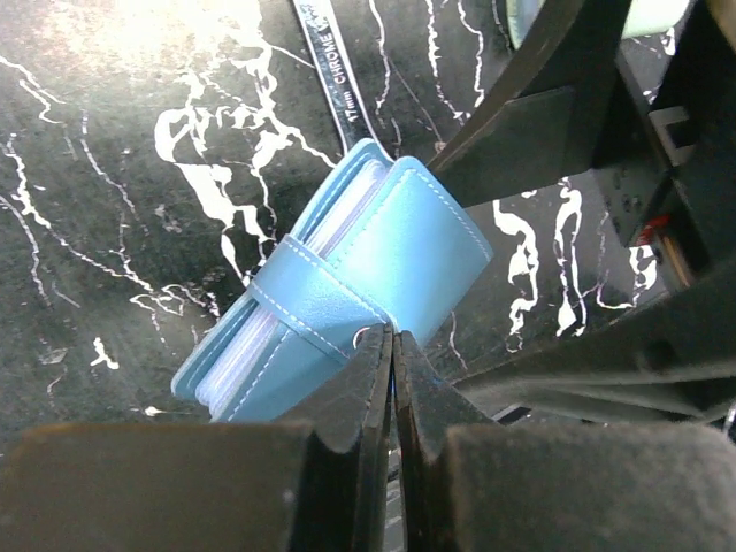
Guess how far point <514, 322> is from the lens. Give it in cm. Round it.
31 cm
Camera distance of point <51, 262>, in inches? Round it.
8 in
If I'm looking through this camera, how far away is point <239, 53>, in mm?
205 mm
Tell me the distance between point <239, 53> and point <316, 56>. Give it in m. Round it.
0.03 m
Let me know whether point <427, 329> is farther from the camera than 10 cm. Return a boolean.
true
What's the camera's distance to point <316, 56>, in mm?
216 mm
